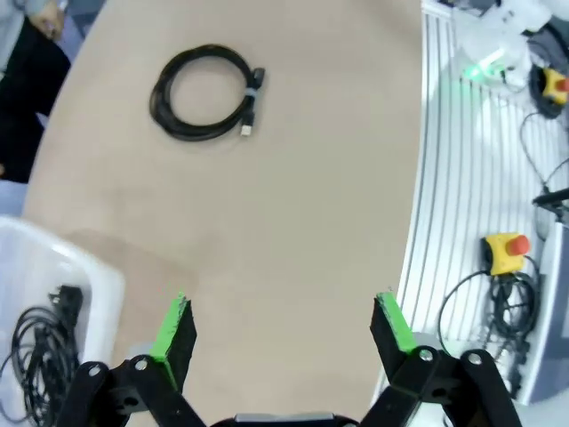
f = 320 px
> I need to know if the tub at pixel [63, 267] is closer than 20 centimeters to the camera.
no
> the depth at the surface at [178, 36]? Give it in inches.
About 17.7 inches.
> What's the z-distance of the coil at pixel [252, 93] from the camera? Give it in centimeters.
Maybe 42.0 centimeters.
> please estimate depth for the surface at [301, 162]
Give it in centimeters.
43.6 centimeters or so.
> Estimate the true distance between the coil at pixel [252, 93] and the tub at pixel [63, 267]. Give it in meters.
About 0.372 meters.
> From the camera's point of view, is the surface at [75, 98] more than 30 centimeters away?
yes
